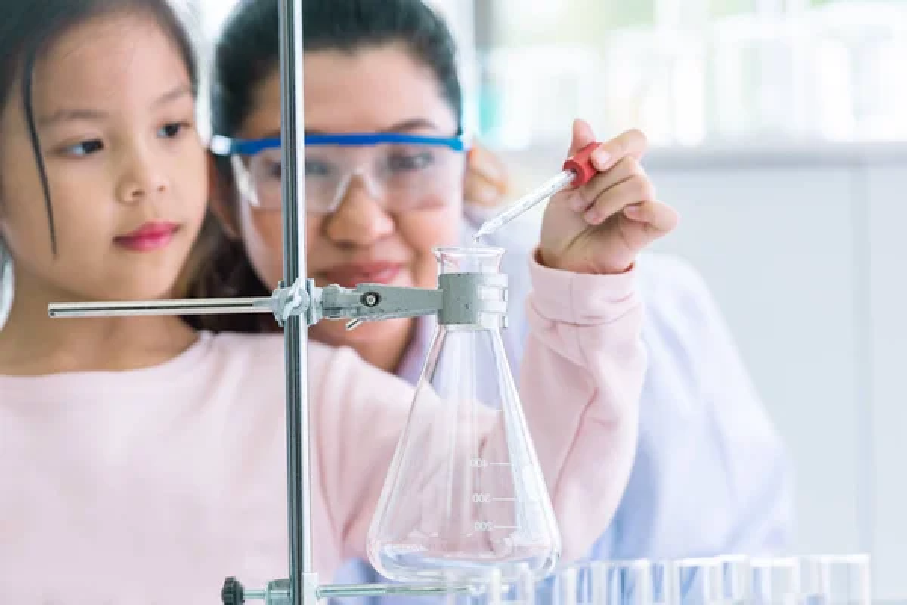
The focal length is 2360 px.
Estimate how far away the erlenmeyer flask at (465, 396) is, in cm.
126.0
